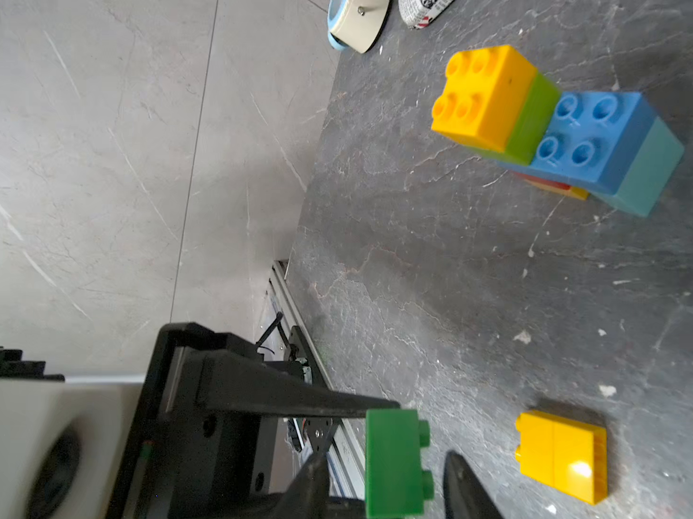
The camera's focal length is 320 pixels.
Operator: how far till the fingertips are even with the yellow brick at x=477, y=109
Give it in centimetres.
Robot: 8.3
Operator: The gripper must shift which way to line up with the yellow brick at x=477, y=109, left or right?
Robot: right
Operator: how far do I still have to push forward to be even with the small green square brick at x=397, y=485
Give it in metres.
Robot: 0.008
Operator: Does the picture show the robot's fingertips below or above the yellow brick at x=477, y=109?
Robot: below
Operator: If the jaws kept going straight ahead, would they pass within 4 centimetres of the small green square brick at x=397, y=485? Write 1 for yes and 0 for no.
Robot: 1
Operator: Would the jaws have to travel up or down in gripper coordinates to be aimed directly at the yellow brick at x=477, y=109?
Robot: up
